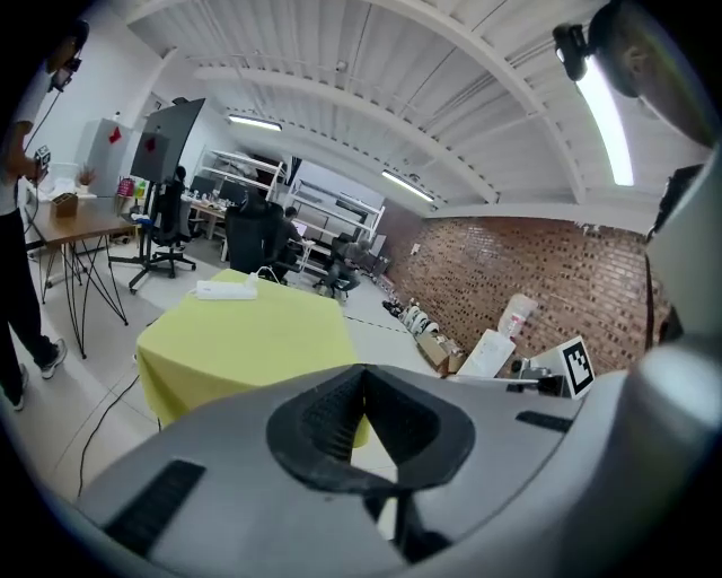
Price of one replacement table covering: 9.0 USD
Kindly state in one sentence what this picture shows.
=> The picture shows a gripper held before a table with a yellow covering in a bright indoor workspace where several people are present.
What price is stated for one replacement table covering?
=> The stated price is 9.0 USD.
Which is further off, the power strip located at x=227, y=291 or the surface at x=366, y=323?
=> surface at x=366, y=323
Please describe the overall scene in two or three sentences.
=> The photograph shows a workshop or office space seen through a wide-angle lens, with the jaws of a gripper in the foreground and a table covered by a yellow cloth beyond them. Several people, desks, office chairs and white shelving are visible further back. A brick wall stands on the right, beneath a white ceiling with curved beams.
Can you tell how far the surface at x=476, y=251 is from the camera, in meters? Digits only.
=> 2.50
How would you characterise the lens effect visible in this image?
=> Strong fisheye distortion with dark corners.
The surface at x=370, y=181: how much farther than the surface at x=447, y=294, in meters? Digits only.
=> 0.80
